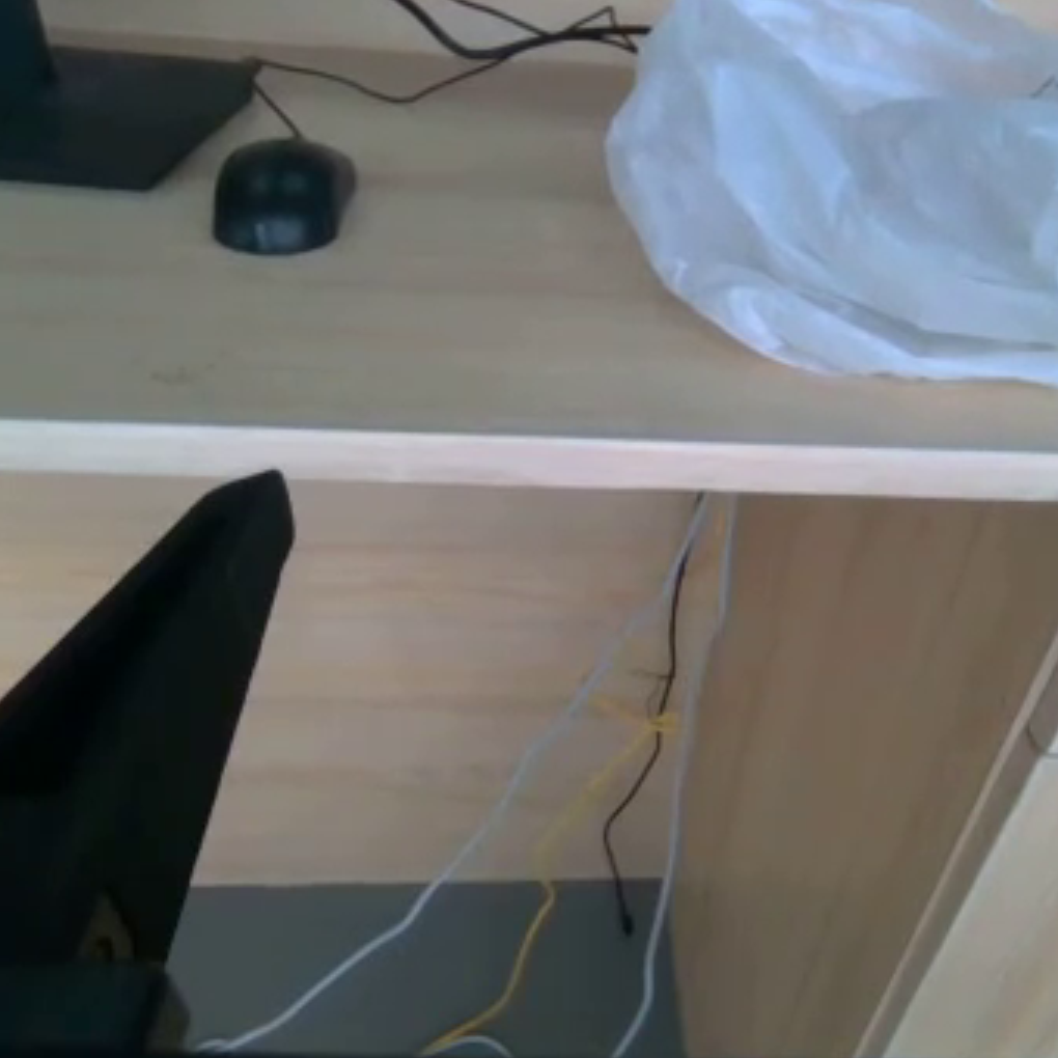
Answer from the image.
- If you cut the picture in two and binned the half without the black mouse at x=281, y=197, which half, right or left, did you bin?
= right
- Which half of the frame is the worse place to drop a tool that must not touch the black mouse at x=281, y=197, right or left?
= left
